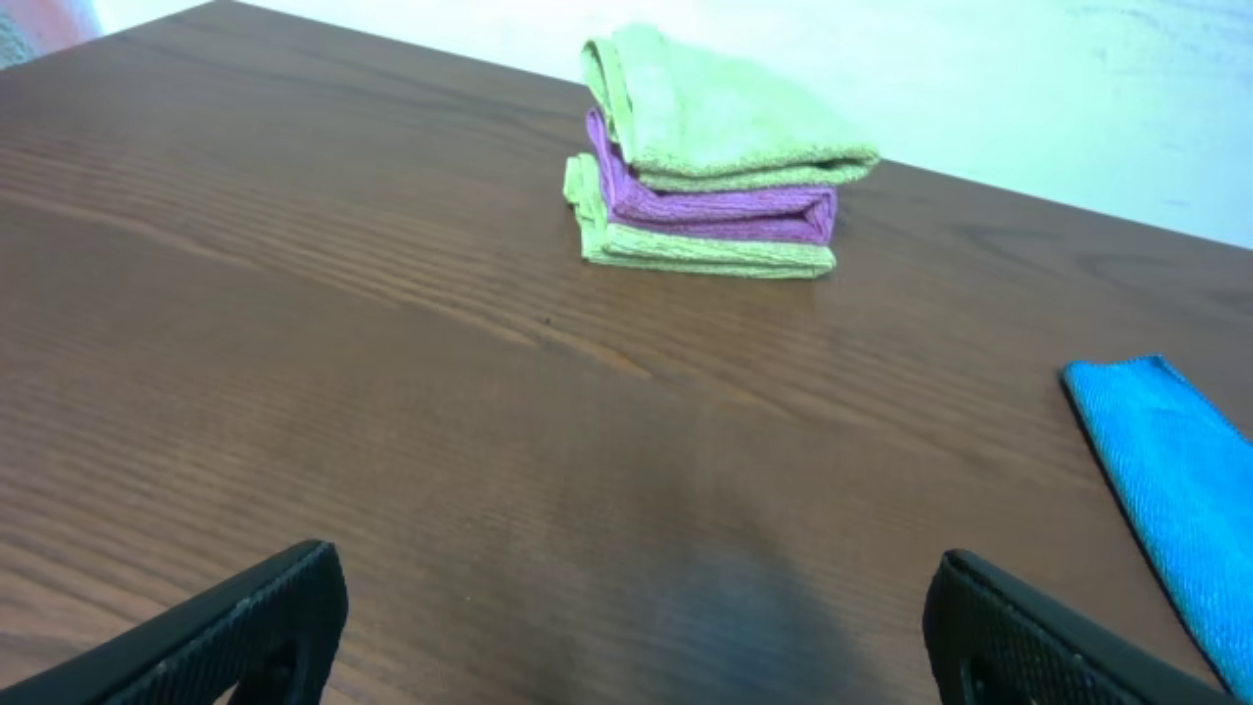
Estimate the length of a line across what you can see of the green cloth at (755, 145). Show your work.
Real span ≈ 16.2 cm
Edges: (587, 83), (850, 180)
Apparent span = √((850 − 587)² + (180 − 83)²) = 280 px
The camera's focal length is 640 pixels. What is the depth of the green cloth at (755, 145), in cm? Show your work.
Distance from the camera = focal length × real span ÷ apparent span = 640 × 16.2 ÷ 280 = 37.0 cm
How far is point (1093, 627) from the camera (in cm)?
6.9
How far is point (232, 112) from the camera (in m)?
0.461
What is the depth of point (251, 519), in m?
0.239
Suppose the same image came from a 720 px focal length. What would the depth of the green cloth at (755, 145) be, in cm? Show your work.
Distance from the camera = focal length × real span ÷ apparent span = 720 × 16.2 ÷ 280 = 41.7 cm
